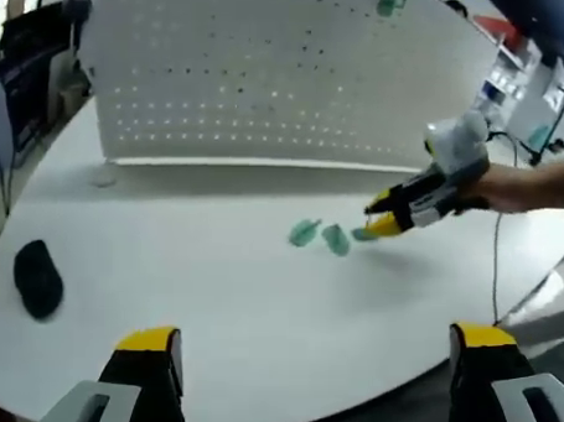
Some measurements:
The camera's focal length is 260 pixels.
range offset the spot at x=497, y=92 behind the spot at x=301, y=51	255.0 cm
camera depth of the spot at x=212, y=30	27.1 cm
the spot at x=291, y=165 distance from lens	46.4 cm
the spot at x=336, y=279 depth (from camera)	30.5 cm
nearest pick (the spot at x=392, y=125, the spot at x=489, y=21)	the spot at x=392, y=125
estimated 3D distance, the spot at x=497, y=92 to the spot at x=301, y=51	459.2 cm
